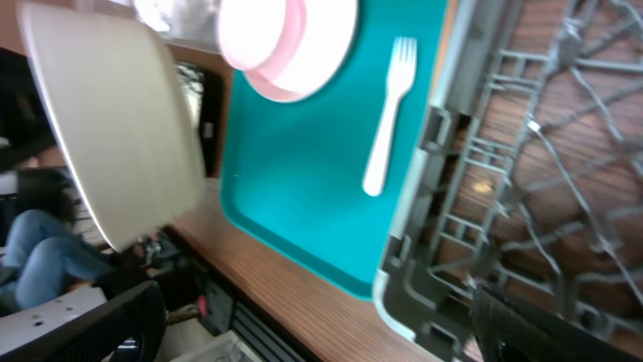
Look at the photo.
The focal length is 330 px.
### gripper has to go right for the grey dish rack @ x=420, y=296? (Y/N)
Y

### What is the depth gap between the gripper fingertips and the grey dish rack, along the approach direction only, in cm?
Approx. 13.6 centimetres

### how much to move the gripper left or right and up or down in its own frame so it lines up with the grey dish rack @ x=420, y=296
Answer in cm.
8.4 centimetres right, then 13.1 centimetres down

